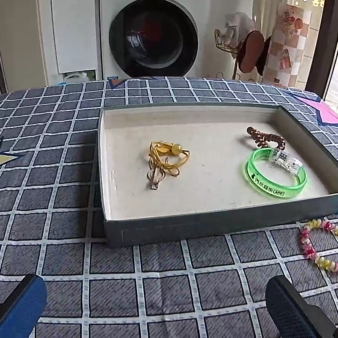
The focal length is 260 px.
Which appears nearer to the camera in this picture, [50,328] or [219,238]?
[50,328]

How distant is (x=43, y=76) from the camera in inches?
42.96

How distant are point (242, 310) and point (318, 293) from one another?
7.7cm

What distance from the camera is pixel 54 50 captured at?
129.7cm

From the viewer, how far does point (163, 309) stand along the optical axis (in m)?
0.179

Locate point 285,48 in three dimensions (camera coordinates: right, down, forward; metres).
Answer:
(0.527, -0.560, 1.029)

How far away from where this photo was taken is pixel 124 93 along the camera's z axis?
486 millimetres

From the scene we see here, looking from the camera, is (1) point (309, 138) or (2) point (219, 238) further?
(1) point (309, 138)

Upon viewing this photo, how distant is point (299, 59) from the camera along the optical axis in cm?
106.0

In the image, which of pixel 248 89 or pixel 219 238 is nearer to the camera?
pixel 219 238

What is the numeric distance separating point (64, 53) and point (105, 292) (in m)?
1.500

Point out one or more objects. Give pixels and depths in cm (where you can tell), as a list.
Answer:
- green bangle (277,172)
- table (25,186): 27.7 cm
- shallow tray (221,218): 22.2 cm
- clip (166,160): 31.5 cm
- washing machine (153,32): 125.7 cm
- pink-and-yellow bead bracelet (328,246)

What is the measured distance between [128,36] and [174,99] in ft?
3.398

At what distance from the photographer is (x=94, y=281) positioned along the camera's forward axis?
0.630 ft

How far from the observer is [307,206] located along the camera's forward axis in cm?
24.3

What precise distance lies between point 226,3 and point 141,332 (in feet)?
5.321

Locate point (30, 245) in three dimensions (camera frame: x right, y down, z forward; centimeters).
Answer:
(-13.0, 6.9, 21.5)

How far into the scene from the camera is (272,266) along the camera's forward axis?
212mm
